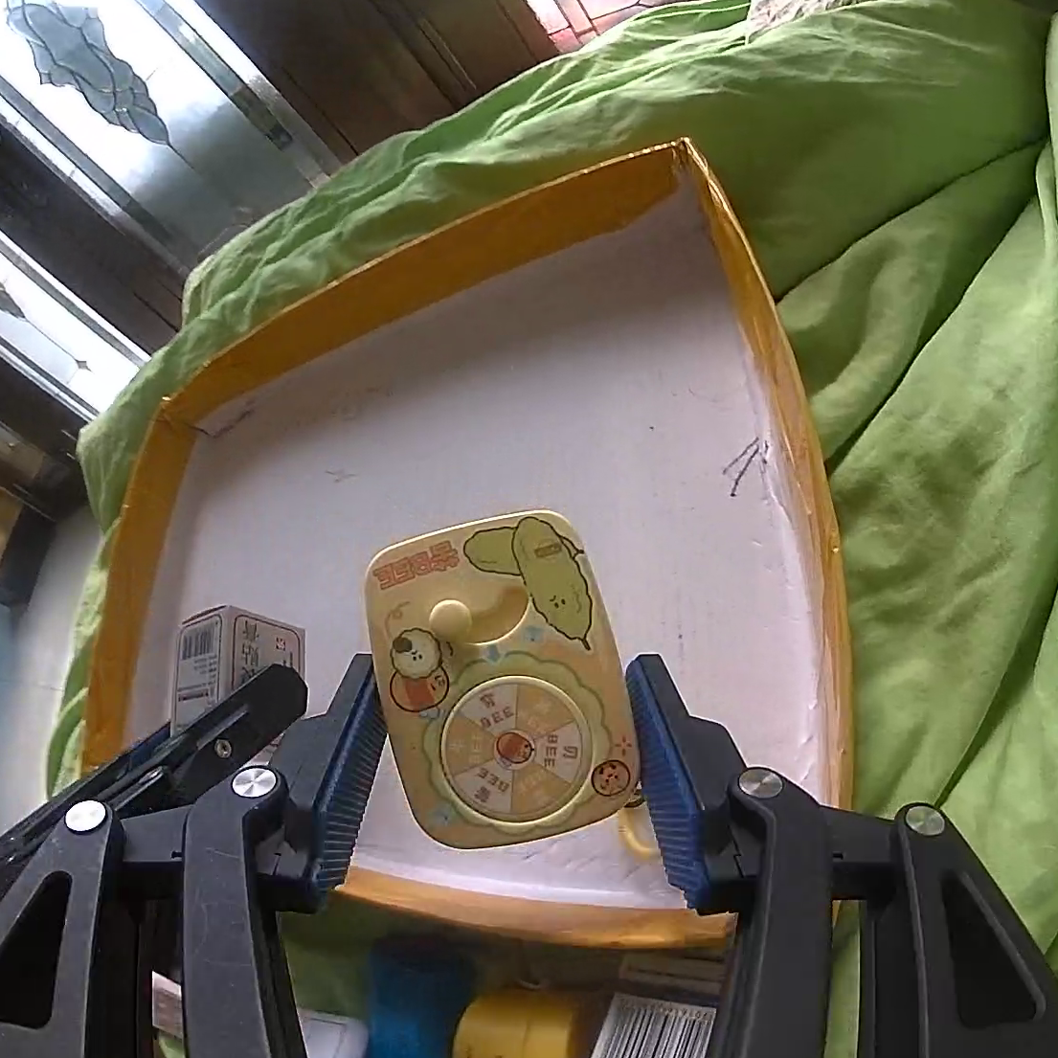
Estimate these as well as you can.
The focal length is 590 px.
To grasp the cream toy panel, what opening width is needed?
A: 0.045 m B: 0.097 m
A: 0.045 m
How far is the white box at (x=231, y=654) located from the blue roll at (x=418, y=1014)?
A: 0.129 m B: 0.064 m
A: 0.129 m
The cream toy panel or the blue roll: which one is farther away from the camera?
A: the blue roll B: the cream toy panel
A: the blue roll
